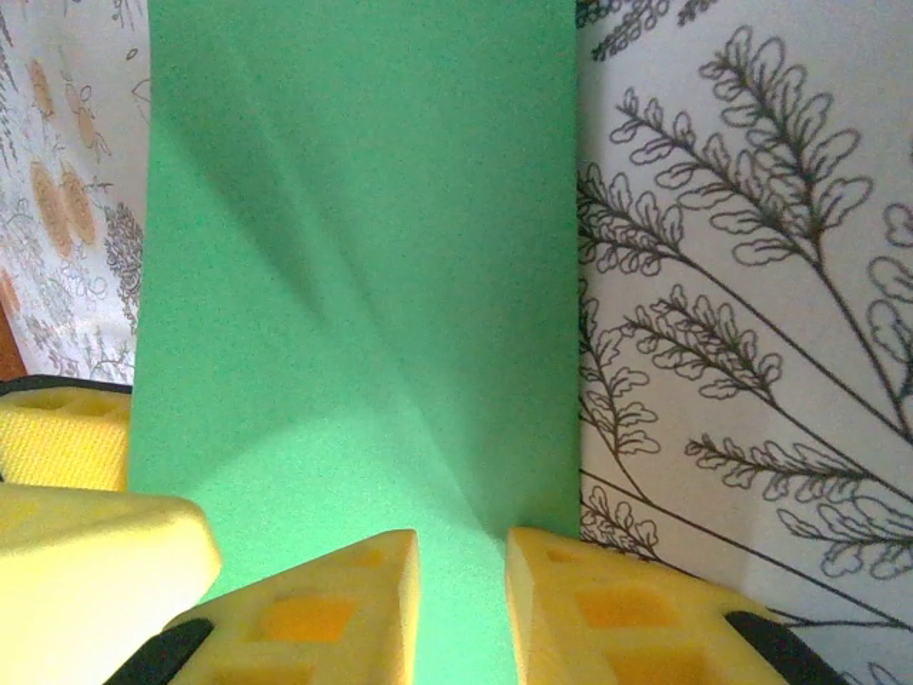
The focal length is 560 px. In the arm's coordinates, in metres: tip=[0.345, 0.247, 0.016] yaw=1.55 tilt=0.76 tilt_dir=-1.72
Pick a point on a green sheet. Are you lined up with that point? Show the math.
Green sheet: at (357, 371)
Where the gripper would land, going straight down: (471, 551)
Offset right in the picture ≈ -0.025 m
Offset up in the picture ≈ 0.027 m
Picture right, in the arm's axes = (cos(yaw), sin(yaw)) = (cos(1.55), sin(1.55)) = (0.021, 1.000)
Picture up, in the arm's axes = (-sin(yaw), cos(yaw)) = (-1.000, 0.021)
Move = offset right · picture right + offset up · picture up = -0.025 · (0.021, 1.000) + 0.027 · (-1.000, 0.021) = (-0.028, -0.024) m
Target = tip + move = (0.345, 0.247) + (-0.028, -0.024) = (0.317, 0.223) m
Length of the move = √((-0.028)² + (-0.024)²) = 0.037 m
Lined up (within 0.02 m)? 0.037 ≥ 0.02, so no
